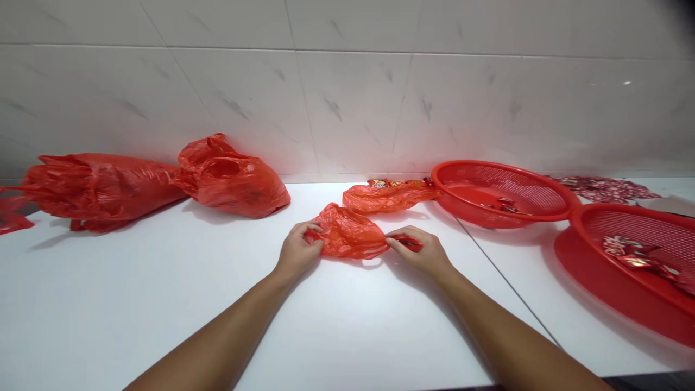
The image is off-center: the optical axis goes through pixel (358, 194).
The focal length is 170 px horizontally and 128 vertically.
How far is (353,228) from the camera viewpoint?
1.423ft

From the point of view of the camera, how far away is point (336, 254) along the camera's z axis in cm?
37.1

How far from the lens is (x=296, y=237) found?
340 mm

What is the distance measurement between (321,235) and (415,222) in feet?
0.854

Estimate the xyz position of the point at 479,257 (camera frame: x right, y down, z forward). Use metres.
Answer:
(0.282, 0.193, 0.398)

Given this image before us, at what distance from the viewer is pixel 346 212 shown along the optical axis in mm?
462

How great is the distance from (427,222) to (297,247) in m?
0.351

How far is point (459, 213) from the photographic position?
0.509m

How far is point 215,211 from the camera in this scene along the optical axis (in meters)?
0.509

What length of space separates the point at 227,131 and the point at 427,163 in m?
0.642

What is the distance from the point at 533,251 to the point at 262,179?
0.710 metres

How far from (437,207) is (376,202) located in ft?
0.627

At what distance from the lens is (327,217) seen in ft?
1.459

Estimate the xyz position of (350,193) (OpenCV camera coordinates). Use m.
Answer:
(-0.025, -0.009, 0.564)

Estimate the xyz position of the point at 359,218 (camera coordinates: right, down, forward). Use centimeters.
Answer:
(0.3, 7.8, 43.6)

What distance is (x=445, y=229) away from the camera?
467mm

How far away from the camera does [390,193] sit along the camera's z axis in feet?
1.855
